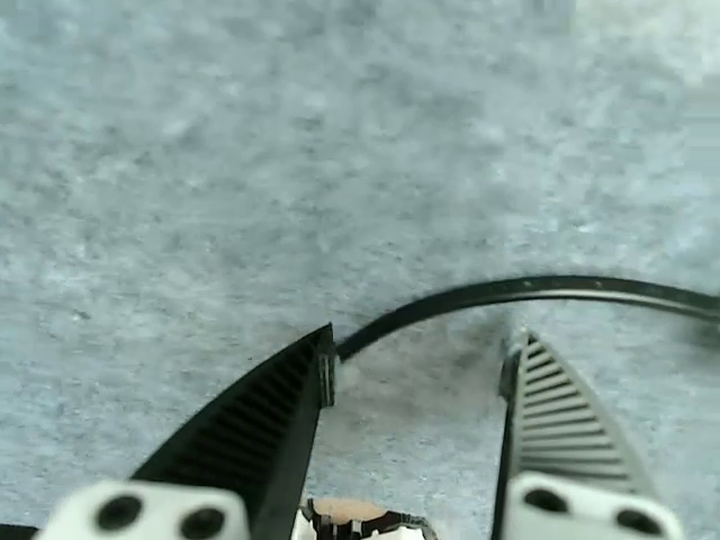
- At what distance from the camera does the spot at pixel (376, 141) appear in cm?
= 9.3
- depth of the spot at pixel (379, 89)
Use cm.
= 8.7
- Please compare the spot at pixel (423, 138) and the spot at pixel (331, 325) and say which is nearer to the camera.
= spot at pixel (423, 138)
- how far is the spot at pixel (622, 313) from the spot at pixel (423, 138) in real life
Use cm.
= 7.0
- Tell me how far into the scene the spot at pixel (300, 350) sits, measured from the camera. Use cm.
= 11.9
- Which of these two is further from the camera: the spot at pixel (585, 435), the spot at pixel (622, 313)?
= spot at pixel (622, 313)
